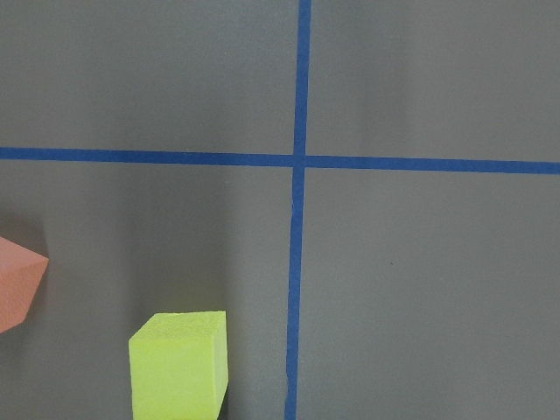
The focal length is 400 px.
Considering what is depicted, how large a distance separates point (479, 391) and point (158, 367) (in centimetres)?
27.1

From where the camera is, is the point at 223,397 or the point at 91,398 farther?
the point at 91,398

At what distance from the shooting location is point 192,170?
33.9 centimetres

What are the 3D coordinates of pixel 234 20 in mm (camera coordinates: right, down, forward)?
(-38, -154, 331)

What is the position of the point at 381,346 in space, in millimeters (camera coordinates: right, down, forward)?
(88, 119, 348)

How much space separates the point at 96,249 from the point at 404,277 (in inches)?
10.37

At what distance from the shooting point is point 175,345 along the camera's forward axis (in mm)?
285

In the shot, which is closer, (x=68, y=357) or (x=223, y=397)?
(x=223, y=397)

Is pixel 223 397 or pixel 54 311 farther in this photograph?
pixel 54 311

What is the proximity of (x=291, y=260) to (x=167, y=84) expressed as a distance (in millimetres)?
180

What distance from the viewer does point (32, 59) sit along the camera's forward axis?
333 mm

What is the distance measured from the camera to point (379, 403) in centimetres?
35.1

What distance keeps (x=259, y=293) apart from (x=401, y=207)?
14.0cm

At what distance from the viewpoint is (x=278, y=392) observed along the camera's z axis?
35.1cm

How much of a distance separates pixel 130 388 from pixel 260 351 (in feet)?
0.39

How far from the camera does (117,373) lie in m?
0.35

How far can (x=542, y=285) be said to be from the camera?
34.4cm

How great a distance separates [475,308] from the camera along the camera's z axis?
346 mm

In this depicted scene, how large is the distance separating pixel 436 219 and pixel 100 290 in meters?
0.29

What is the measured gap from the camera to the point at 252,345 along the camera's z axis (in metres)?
0.35

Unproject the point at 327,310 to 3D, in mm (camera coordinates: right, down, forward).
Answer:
(41, 87, 346)
